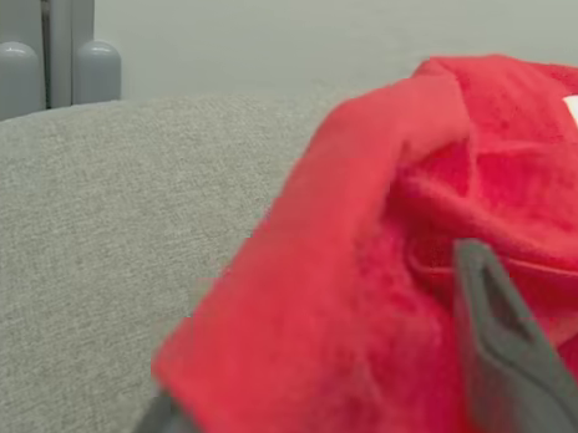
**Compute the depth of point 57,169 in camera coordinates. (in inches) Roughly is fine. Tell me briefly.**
Point 57,169 is at a depth of 11 in.

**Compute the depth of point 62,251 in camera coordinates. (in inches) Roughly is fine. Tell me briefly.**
Point 62,251 is at a depth of 10 in.

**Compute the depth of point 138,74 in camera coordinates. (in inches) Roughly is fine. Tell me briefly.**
Point 138,74 is at a depth of 25 in.

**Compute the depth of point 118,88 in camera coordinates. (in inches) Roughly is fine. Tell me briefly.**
Point 118,88 is at a depth of 25 in.

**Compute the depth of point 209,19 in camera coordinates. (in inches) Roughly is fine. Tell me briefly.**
Point 209,19 is at a depth of 24 in.

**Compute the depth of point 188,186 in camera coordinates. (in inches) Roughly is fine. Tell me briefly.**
Point 188,186 is at a depth of 11 in.

